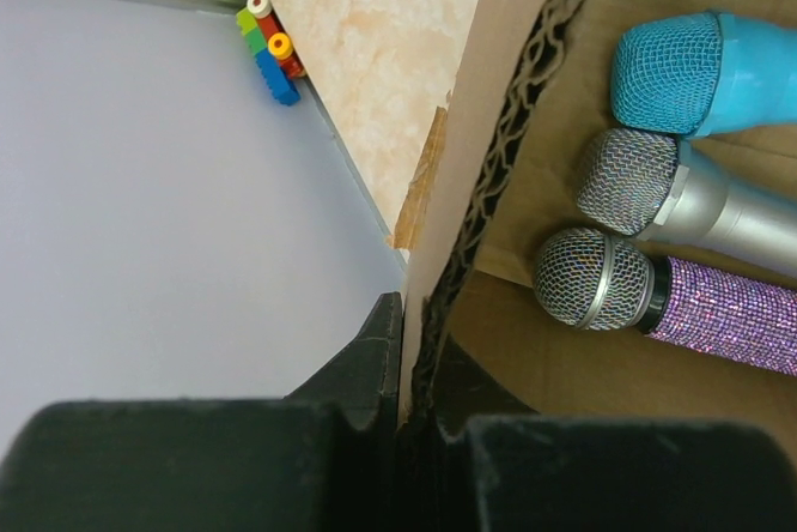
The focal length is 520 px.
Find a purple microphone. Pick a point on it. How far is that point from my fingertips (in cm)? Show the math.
Where the fingertips would meet: at (407, 312), depth ~ 14.9 cm
Purple microphone: at (703, 309), depth ~ 23.1 cm
Ahead = object depth - fingertip depth = 23.1 - 14.9 = 8.2 cm
Right of the fingertips ~ 13.3 cm
Down from the fingertips ~ 1.0 cm
Total distance = sqrt(ahead**2 + right**2 + down**2) = sqrt(8.2**2 + 13.3**2 + 1.0**2) = 15.7 cm
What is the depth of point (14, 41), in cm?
45.3
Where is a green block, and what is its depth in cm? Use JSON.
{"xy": [255, 40], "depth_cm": 61.8}
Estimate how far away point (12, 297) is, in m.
0.36
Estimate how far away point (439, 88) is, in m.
0.46
